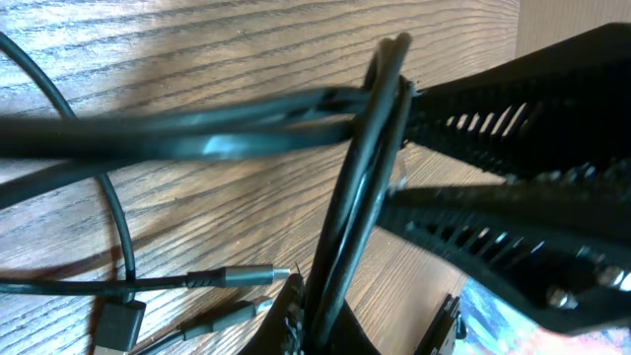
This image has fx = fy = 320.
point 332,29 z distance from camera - 21.4 centimetres.
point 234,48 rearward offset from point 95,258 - 3.4 centimetres.
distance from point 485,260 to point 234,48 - 14.2 centimetres.
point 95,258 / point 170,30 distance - 9.7 centimetres.
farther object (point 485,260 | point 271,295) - Point 271,295.
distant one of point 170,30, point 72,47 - Point 170,30.
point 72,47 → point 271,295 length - 16.4 centimetres.
